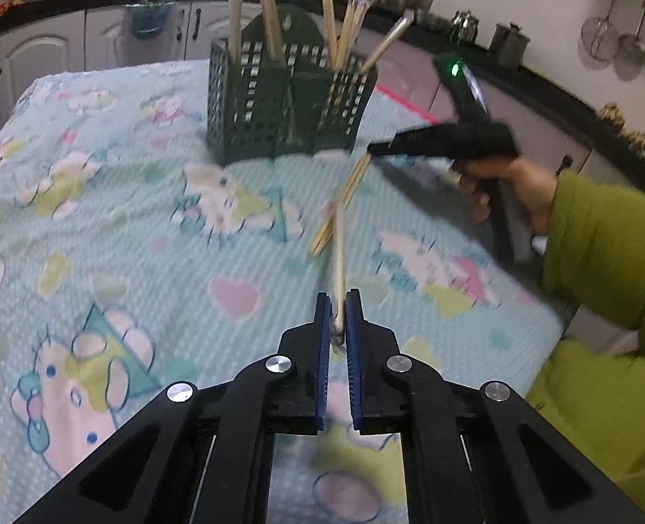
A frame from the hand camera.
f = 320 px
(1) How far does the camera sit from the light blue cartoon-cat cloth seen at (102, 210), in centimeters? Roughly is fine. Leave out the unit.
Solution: 21
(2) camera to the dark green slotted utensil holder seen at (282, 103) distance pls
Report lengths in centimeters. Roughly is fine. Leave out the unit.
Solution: 28
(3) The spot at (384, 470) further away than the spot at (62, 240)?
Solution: nope
